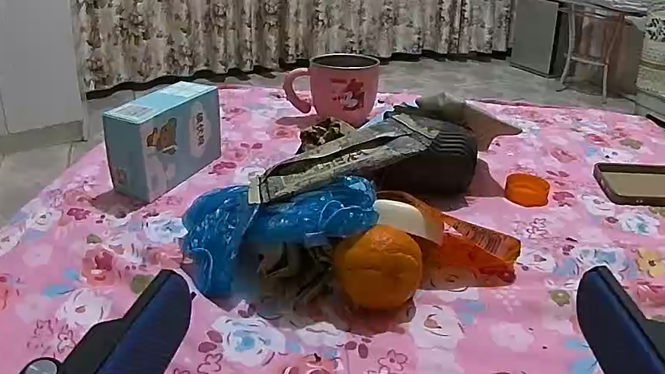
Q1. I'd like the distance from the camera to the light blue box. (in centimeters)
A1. Its depth is about 35.3cm.

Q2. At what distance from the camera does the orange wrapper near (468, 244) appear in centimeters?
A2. 28.1cm or so.

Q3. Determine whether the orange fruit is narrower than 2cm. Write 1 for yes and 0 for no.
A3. 0

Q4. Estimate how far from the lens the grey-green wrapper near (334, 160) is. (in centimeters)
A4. The camera is 30.2cm from the grey-green wrapper near (334, 160).

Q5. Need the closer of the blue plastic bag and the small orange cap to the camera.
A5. The blue plastic bag is closer.

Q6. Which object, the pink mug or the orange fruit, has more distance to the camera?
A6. The pink mug is further away.

